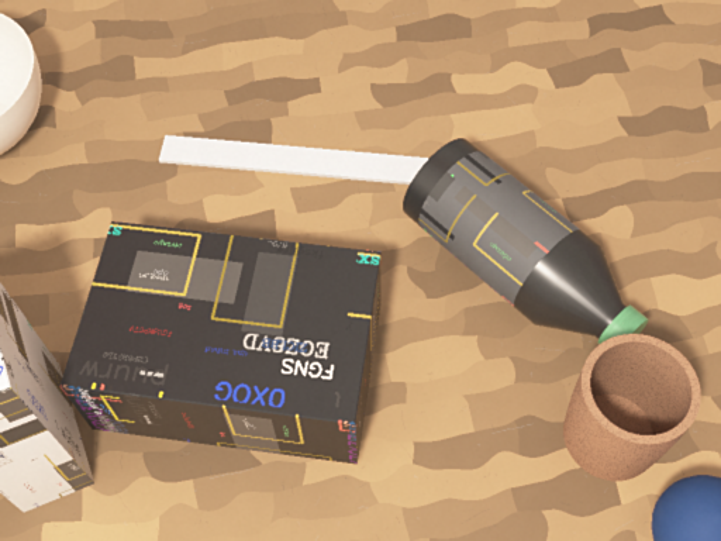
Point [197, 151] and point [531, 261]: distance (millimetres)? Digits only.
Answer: 255
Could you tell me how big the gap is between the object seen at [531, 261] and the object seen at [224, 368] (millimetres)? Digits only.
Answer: 50
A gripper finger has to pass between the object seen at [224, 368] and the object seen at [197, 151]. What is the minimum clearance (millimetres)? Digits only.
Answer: 92
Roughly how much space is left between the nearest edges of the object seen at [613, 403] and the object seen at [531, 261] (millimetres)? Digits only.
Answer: 8
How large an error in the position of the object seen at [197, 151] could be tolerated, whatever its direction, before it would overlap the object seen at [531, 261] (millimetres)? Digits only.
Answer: 7
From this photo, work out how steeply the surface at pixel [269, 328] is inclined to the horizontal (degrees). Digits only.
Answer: 0
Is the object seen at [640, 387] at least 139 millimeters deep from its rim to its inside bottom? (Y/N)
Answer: N
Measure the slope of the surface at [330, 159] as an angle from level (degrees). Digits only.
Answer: 0
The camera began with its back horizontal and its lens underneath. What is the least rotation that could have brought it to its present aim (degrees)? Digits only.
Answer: 29
